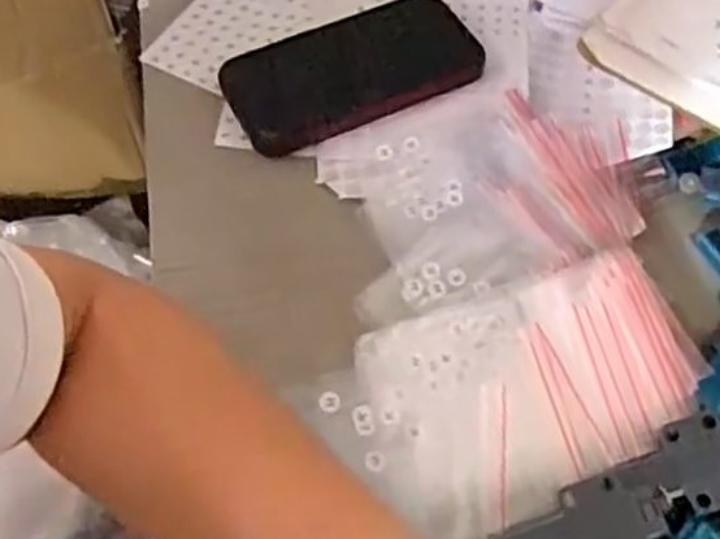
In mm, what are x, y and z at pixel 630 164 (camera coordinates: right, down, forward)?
(166, -65, 519)

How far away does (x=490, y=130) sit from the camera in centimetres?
52.6

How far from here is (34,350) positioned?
1.126 feet

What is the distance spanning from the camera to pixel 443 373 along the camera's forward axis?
447 mm

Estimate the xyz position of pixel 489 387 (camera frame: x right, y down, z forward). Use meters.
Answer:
(0.065, 0.058, 0.443)

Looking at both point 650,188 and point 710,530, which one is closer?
point 710,530

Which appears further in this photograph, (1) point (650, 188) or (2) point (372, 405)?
(1) point (650, 188)

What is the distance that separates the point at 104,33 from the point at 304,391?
42.7 cm

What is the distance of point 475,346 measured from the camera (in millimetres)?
453

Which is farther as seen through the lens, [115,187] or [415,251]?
[115,187]

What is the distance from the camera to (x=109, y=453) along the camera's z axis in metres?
0.387

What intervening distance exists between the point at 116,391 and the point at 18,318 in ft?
0.203

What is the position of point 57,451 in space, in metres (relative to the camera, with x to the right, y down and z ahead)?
(-0.135, 0.079, 0.400)

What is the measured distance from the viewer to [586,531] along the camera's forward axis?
0.402 m

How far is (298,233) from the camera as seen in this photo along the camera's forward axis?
503 millimetres

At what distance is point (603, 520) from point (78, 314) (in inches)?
9.94

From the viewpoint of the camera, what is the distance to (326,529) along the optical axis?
1.165 feet

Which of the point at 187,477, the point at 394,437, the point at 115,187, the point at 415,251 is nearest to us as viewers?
the point at 187,477

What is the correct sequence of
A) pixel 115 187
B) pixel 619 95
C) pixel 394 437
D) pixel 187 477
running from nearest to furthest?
pixel 187 477, pixel 394 437, pixel 619 95, pixel 115 187

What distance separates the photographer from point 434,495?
16.77 inches

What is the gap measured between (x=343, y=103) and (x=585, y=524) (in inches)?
11.00

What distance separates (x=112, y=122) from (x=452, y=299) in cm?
46.5

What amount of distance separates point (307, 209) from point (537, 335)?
15.1 centimetres
